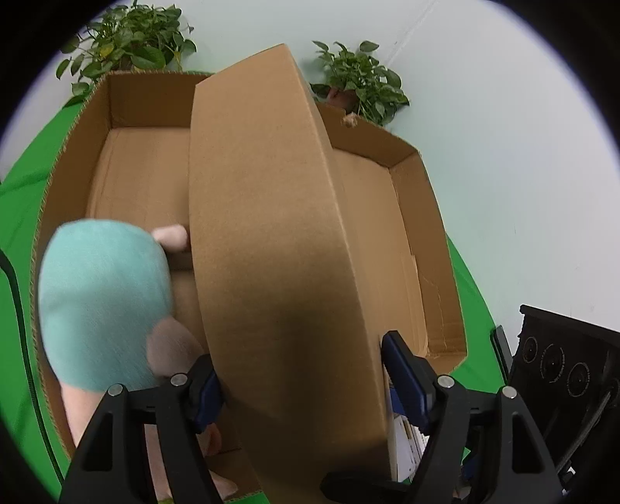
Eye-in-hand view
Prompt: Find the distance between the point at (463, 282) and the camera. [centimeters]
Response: 58.5 cm.

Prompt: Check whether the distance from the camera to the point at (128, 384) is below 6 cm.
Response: No.

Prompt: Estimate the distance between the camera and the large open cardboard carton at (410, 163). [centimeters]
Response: 36.8 cm.

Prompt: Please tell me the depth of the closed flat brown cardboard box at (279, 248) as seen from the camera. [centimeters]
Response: 8.4 cm.

